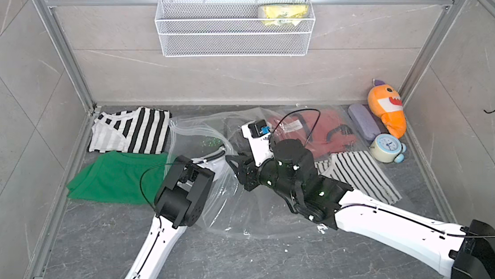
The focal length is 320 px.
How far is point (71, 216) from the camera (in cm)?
95.2
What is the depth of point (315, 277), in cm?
83.8
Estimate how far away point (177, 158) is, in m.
0.703
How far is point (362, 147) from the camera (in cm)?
108.6
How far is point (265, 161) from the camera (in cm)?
68.7
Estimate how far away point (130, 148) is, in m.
1.093
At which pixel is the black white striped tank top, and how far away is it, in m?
(142, 129), 1.143 m
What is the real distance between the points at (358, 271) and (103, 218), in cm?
72.1
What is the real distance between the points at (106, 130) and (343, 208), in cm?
86.5
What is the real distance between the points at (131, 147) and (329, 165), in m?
0.657
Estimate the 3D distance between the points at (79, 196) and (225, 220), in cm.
48.2
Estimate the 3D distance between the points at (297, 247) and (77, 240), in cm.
60.8
